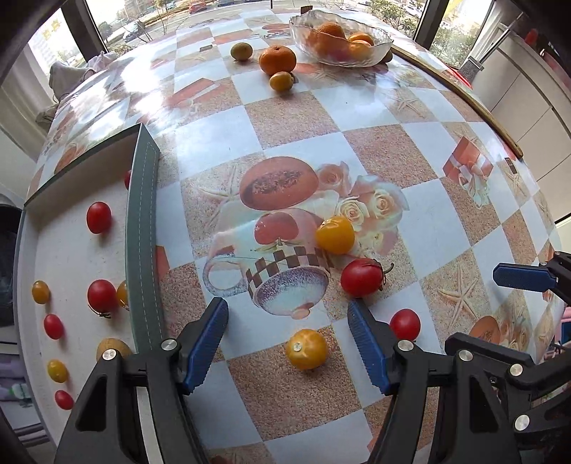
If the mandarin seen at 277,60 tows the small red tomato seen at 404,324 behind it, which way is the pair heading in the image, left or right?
Left

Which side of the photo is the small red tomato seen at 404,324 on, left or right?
Right

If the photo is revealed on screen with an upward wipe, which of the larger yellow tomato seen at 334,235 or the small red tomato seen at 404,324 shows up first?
The small red tomato

